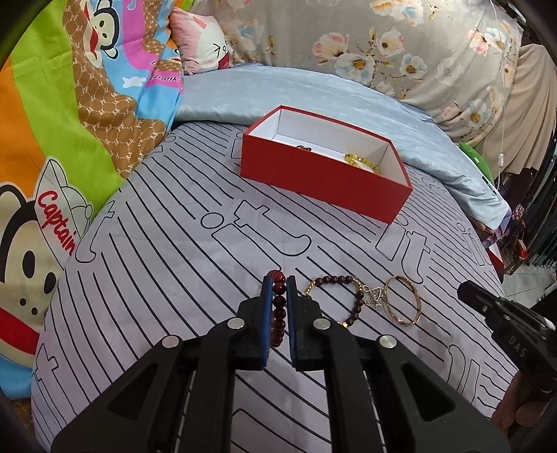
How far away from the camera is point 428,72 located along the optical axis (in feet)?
2.424

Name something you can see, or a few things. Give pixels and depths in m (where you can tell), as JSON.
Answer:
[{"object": "bed sheet", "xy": [173, 244], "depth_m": 0.199}, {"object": "small silver charm", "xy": [376, 296], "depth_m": 0.198}, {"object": "open red box", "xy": [323, 174], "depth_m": 0.254}, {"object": "thin gold bangle", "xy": [403, 299]}]

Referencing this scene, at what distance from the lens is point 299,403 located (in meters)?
0.121

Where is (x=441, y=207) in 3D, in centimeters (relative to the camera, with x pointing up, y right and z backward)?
(3.8, 33.3, -34.3)

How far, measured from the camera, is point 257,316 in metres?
0.078

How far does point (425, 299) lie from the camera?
200mm

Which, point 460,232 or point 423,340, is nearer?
point 423,340

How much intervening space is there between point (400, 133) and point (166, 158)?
2.055 ft

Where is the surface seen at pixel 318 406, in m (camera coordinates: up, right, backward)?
(-0.139, 0.031, -0.120)

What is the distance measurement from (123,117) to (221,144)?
21.7cm

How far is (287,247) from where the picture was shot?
0.222 metres

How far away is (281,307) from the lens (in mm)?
115

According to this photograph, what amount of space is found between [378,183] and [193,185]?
236mm

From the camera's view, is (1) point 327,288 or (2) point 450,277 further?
(2) point 450,277

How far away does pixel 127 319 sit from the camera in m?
0.138

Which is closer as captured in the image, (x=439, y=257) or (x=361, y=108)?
(x=439, y=257)

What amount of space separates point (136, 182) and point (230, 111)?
246 millimetres

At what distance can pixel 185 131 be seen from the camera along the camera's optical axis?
0.373 metres
